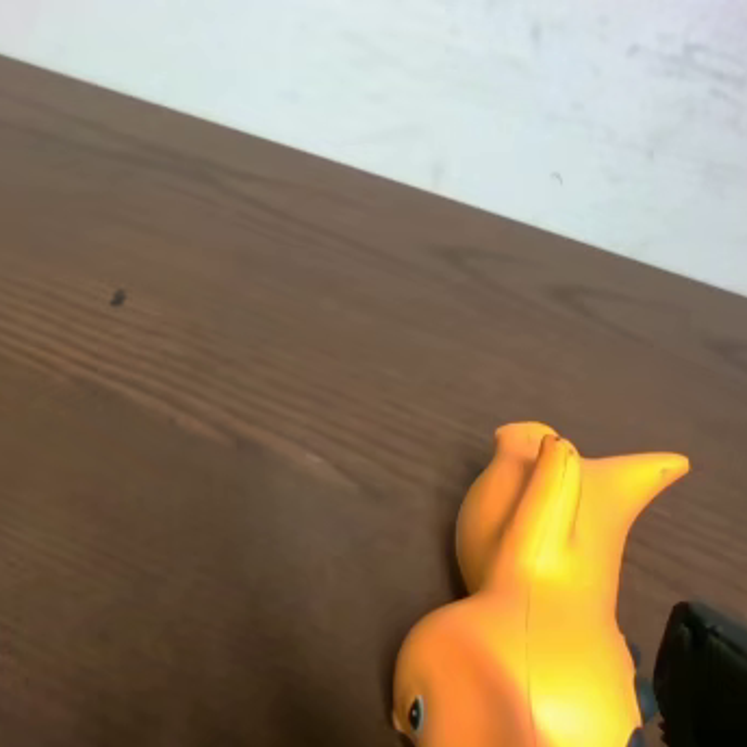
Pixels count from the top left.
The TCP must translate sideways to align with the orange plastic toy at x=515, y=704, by 5 cm right.
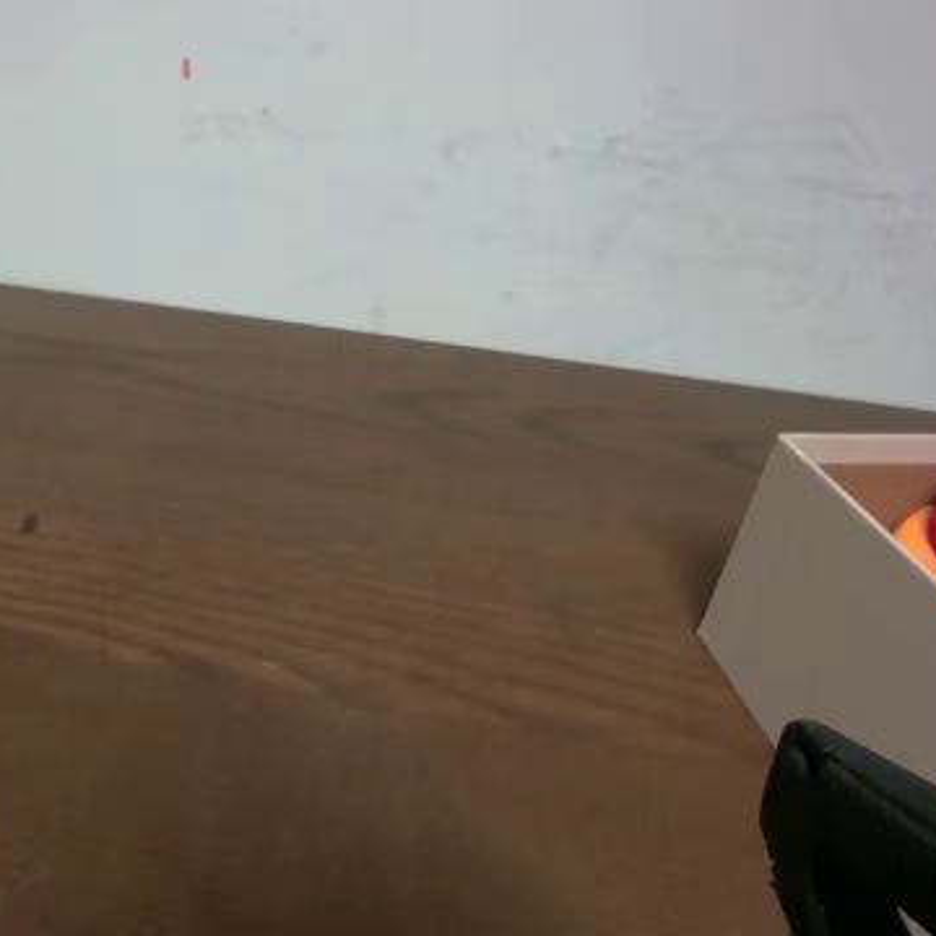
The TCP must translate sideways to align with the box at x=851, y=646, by 17 cm right.
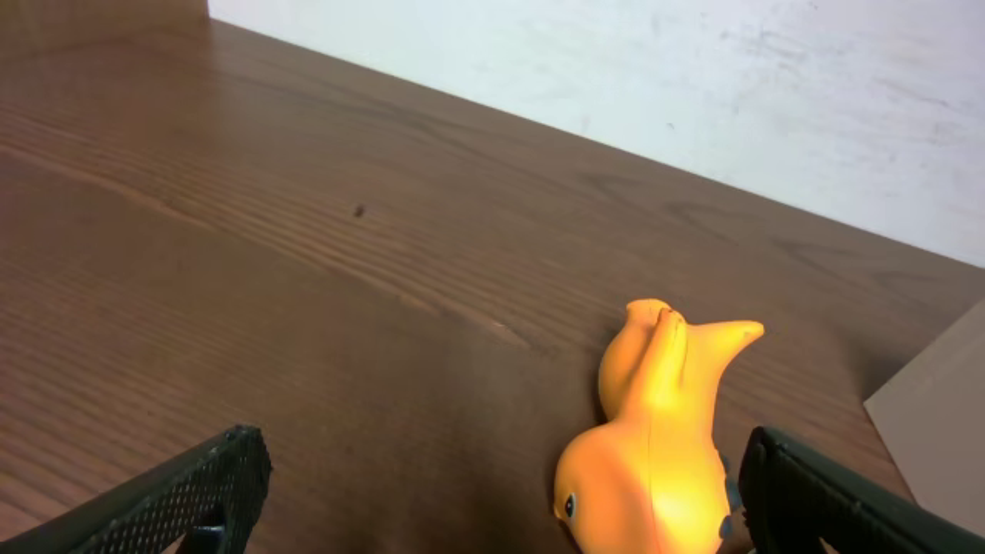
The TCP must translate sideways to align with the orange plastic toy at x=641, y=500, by 5 cm right.
